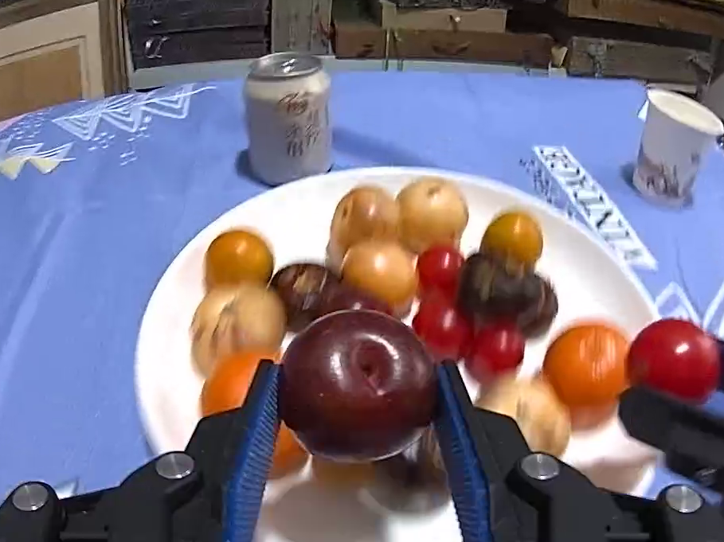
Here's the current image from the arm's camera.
[INFO] sensor-to-dark red plum near (363, 415) distance: 10.4 centimetres
[INFO] the dark red plum near (363, 415) width across: 3.7 centimetres
[INFO] the drink can near (287, 120) depth estimate: 33.3 centimetres
[INFO] nearer the camera, the paper cup near (674, 148) or the red tomato near (674, 355): the red tomato
